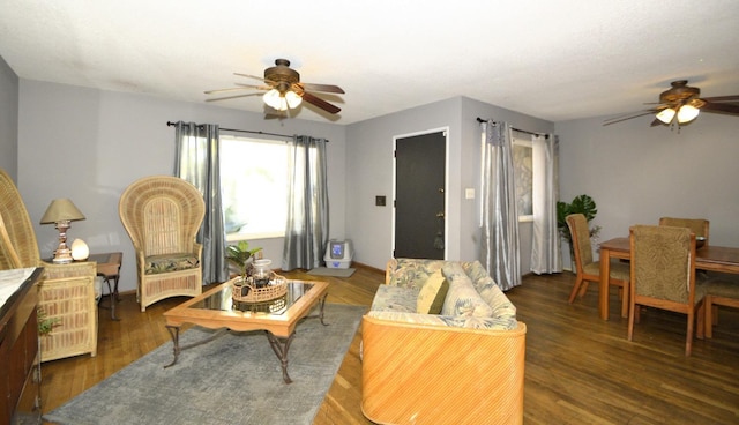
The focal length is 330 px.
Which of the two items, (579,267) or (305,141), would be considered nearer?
(579,267)

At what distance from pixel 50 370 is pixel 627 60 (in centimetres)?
515

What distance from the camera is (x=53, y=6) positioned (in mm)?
2098

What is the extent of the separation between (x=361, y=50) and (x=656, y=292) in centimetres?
320

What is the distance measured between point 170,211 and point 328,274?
230 cm

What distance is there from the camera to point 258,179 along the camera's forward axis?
506 centimetres

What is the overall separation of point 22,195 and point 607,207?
749 cm

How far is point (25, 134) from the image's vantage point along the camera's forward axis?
136 inches

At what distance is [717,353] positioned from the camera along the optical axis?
8.66 ft

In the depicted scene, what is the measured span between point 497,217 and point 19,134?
5475 mm

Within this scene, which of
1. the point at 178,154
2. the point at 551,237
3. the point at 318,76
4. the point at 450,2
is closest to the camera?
the point at 450,2

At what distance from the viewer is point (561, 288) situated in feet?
14.6

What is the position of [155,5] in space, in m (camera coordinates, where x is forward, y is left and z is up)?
(2.07, 1.35, 1.31)

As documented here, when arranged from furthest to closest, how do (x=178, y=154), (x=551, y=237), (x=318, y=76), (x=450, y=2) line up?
(x=551, y=237) > (x=178, y=154) > (x=318, y=76) > (x=450, y=2)

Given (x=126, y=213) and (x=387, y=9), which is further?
(x=126, y=213)

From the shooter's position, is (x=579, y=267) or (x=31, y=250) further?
(x=579, y=267)

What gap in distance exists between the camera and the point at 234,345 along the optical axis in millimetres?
2691

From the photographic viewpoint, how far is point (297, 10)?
2.12 m

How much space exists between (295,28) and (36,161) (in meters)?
3.37

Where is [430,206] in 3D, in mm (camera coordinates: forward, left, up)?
(4387, -812, 85)

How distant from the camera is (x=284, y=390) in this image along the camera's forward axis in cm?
210

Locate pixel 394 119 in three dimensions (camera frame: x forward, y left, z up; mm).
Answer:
(4844, -367, 1374)

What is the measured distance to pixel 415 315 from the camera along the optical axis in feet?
5.57
